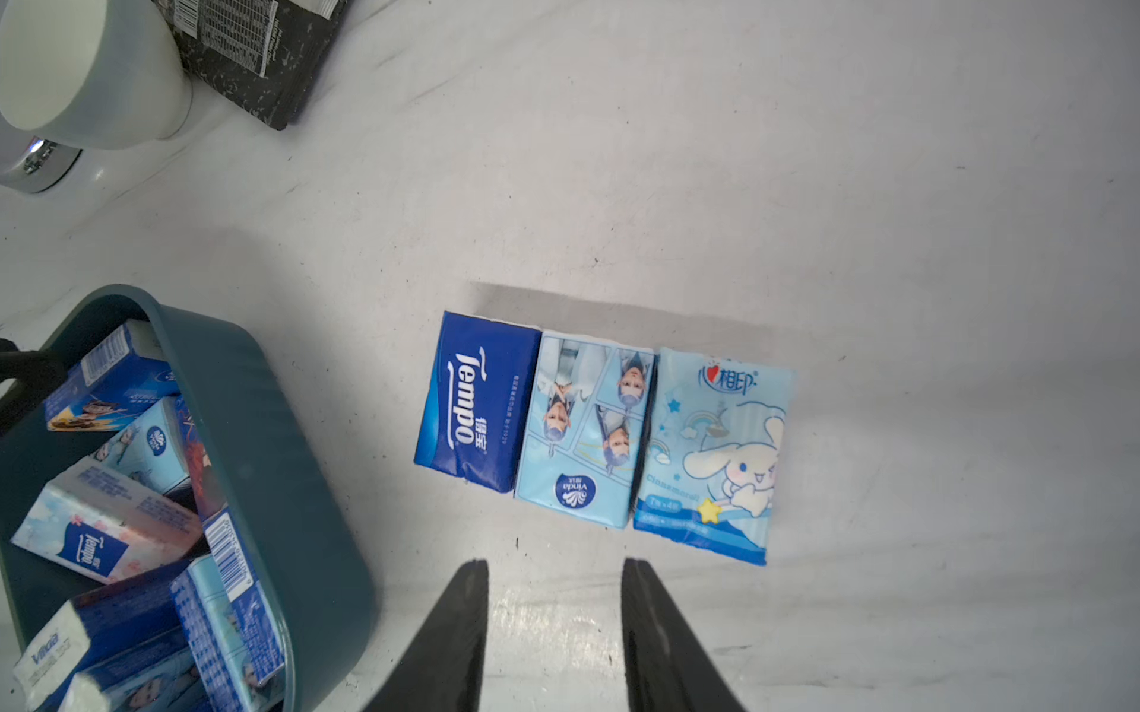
**Question:** Estimate the physical length of the light-blue packet at x=722, y=401 from the picture. Answer in a sentence.
**Answer:** I'd say 7.1 cm.

**Question:** Ignore everything else; how wide is the light-blue packet at x=722, y=401? Tell me briefly.
**Answer:** Somewhere near 4.8 cm.

**Question:** What's the distance to the dark-blue packet at x=472, y=423 from the camera position? Answer in a sentence.
**Answer:** It's about 18.6 cm away.

